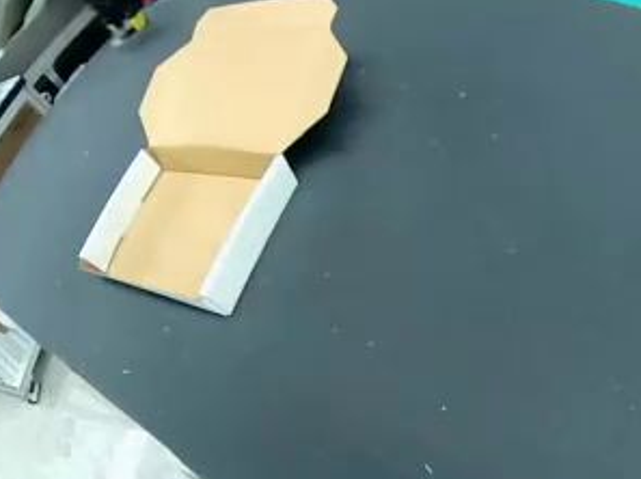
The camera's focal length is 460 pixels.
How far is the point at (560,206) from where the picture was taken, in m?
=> 0.332 m
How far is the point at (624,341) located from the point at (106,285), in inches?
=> 19.5 in
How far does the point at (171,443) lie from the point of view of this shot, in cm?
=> 34.3 cm
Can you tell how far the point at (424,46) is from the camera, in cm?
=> 48.8 cm
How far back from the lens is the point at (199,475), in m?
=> 0.322 m
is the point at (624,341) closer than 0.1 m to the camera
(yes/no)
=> no
